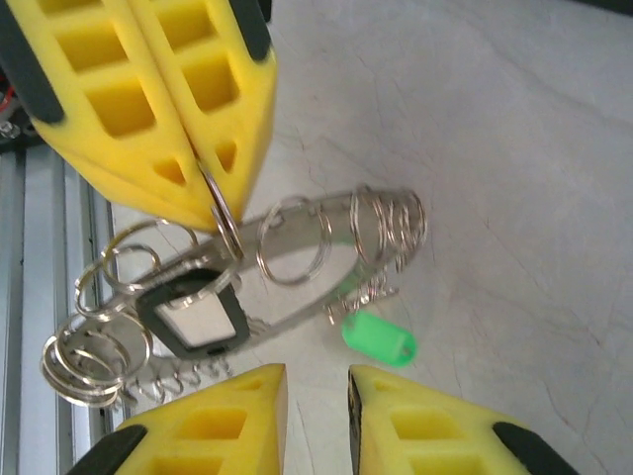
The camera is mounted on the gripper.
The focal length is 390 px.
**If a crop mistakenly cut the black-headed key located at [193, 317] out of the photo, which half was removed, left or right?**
Left.

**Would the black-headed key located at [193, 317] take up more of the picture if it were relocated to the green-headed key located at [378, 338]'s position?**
No.

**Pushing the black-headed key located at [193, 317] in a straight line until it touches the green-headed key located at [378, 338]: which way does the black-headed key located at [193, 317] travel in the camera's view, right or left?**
Right.

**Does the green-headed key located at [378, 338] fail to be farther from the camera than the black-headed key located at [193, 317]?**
No.

